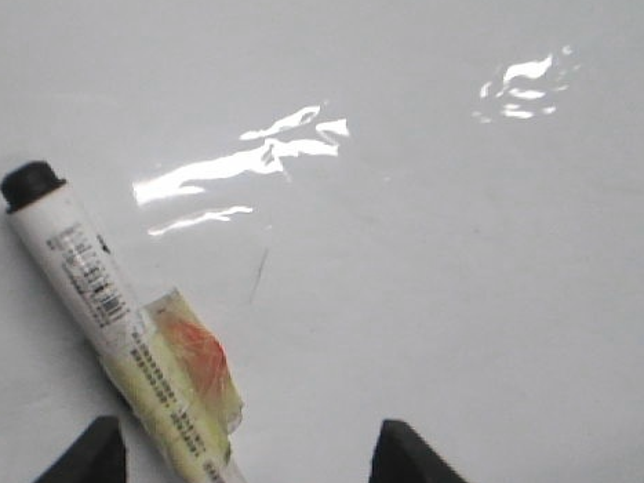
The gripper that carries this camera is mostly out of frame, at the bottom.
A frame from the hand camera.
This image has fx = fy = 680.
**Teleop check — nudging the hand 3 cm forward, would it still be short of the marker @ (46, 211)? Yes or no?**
Yes.

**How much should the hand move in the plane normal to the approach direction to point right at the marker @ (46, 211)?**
Left 4.7 cm, up 2.9 cm.

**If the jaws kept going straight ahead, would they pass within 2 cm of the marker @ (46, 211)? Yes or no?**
No.

